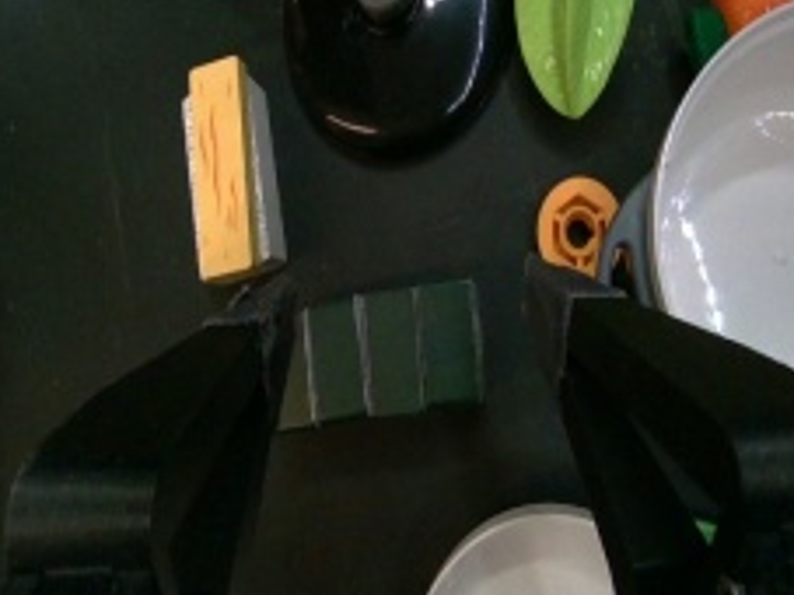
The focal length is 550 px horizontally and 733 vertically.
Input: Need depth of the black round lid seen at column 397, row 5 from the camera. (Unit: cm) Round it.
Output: 25 cm
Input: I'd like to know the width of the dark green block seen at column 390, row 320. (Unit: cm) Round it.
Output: 2 cm
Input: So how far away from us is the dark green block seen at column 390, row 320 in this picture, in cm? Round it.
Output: 22 cm
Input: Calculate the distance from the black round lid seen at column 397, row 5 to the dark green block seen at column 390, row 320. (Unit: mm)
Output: 107 mm
